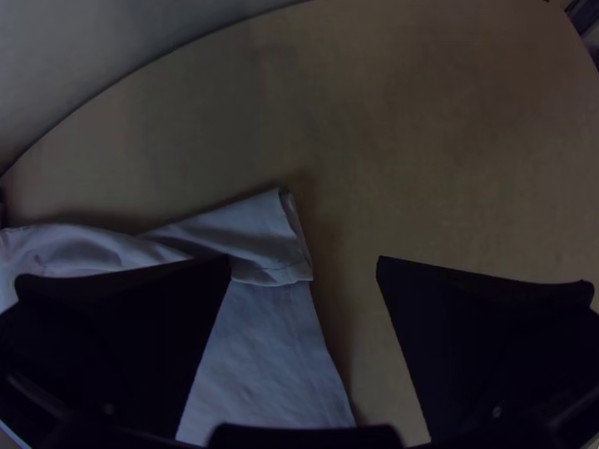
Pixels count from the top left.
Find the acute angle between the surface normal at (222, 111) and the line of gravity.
0 deg

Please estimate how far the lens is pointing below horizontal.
81 deg

